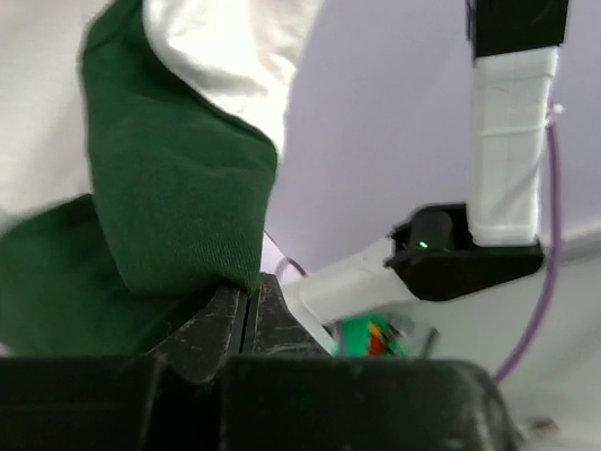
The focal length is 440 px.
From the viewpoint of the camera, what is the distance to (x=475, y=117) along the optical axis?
36.8 cm

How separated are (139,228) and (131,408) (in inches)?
4.60

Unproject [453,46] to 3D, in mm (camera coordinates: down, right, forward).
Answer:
(-241, 206, 612)

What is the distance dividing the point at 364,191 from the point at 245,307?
2.301ft

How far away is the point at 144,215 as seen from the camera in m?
0.144

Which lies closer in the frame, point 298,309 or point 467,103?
point 298,309

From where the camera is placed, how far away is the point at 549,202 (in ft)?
2.363

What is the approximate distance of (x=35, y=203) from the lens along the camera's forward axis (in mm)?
507

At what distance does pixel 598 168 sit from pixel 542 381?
25.79 inches

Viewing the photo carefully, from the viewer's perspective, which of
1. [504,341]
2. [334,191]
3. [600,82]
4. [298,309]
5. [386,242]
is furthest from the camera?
[504,341]

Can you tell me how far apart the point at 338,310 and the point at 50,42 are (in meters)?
0.544

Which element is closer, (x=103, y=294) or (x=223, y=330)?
(x=223, y=330)

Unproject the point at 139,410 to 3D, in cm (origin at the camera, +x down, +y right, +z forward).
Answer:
(1.6, -1.4, 3.7)

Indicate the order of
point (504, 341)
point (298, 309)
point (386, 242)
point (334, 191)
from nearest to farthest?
point (386, 242)
point (298, 309)
point (334, 191)
point (504, 341)

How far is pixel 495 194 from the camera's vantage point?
1.318ft

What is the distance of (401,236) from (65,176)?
42.8cm

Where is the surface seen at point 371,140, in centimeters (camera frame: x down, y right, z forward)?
(-13.7, 11.4, 72.6)

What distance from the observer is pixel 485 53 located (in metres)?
0.326

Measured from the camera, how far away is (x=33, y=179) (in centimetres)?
51.6

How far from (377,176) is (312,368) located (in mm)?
753

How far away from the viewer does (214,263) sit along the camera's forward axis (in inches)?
5.22

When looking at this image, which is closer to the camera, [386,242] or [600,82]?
[386,242]

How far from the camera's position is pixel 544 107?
0.348m
